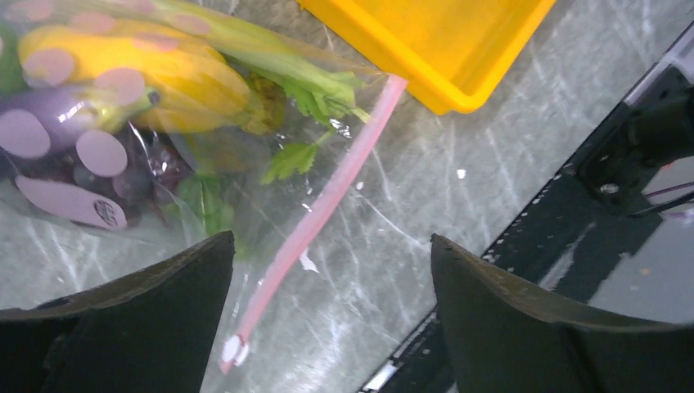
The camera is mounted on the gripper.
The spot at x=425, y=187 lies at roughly 35.0 cm from the camera.
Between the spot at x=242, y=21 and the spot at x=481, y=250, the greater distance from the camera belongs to the spot at x=481, y=250.
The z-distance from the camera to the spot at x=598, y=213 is 37.9 cm.
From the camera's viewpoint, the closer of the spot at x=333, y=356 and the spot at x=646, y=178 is the spot at x=333, y=356.
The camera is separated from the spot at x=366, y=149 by 27.6 cm.
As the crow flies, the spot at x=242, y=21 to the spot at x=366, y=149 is 13.5 cm.
